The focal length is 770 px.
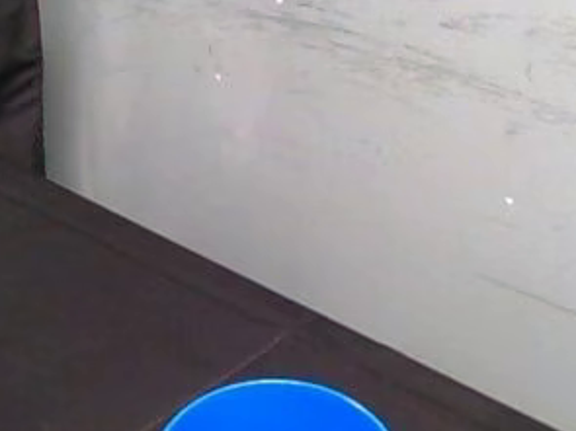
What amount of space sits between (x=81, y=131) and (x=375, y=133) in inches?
21.02

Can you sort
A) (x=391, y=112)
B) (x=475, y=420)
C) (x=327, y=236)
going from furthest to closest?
(x=327, y=236) → (x=391, y=112) → (x=475, y=420)

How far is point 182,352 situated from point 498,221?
1.268 feet

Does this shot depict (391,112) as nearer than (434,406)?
No

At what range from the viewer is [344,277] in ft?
3.067

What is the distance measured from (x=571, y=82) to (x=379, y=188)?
0.764ft

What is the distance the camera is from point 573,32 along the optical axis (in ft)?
2.323

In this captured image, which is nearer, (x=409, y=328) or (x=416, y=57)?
(x=416, y=57)

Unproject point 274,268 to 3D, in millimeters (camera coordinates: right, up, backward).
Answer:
(-19, -70, -1005)

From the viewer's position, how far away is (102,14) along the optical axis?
1.091 meters

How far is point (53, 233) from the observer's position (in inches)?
27.48

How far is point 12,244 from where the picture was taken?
2.182 feet

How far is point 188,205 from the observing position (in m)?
1.077

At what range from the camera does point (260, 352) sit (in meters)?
0.565

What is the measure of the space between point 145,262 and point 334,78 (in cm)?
33.3

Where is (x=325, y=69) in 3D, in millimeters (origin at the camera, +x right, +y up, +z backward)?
(40, 162, -880)

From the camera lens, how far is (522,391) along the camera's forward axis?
0.822 meters

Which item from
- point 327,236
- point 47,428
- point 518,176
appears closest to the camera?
point 47,428

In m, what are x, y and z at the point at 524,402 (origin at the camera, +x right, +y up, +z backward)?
(0.249, -0.200, -0.824)

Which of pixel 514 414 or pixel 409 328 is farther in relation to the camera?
pixel 409 328

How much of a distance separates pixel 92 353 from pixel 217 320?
10.5 centimetres

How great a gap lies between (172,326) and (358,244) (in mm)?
374

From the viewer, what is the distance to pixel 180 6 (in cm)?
99.6
